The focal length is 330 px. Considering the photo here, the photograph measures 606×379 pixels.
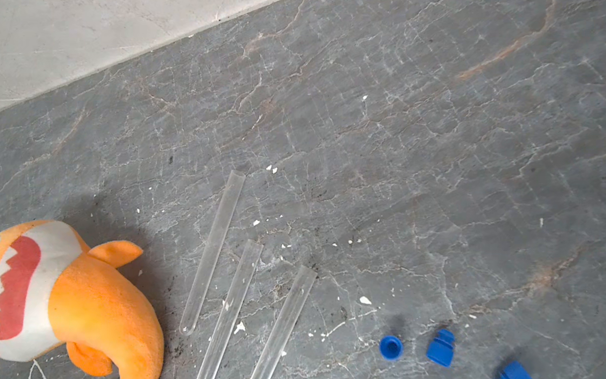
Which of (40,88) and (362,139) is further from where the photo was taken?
(40,88)

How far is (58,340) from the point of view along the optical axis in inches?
11.27

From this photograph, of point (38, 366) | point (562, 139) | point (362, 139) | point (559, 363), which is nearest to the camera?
point (559, 363)

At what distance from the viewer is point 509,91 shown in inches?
10.80

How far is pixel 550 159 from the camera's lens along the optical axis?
0.244 meters

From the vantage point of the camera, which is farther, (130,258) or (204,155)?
(204,155)

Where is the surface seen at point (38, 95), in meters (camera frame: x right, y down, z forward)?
(-0.422, -0.137, 0.553)

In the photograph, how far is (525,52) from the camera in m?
0.282

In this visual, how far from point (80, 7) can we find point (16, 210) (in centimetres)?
26.7

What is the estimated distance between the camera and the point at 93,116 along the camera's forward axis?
473 mm

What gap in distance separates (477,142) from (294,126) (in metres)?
0.165

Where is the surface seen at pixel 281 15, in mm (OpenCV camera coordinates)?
(-25, -185, 407)

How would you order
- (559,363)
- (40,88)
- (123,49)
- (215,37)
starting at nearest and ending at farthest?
1. (559,363)
2. (215,37)
3. (123,49)
4. (40,88)

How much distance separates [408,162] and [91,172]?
38.6 centimetres

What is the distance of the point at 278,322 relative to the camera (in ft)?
0.851

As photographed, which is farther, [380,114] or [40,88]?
[40,88]

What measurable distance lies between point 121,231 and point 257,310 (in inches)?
7.61

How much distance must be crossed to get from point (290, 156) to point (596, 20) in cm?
26.5

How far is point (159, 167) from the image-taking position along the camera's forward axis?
0.387 metres

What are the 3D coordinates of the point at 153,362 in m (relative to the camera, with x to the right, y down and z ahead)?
(-0.128, 0.139, 0.275)

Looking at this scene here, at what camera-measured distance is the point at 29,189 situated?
0.467 metres

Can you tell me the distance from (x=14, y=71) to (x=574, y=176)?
28.48 inches

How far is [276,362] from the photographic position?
0.253 meters
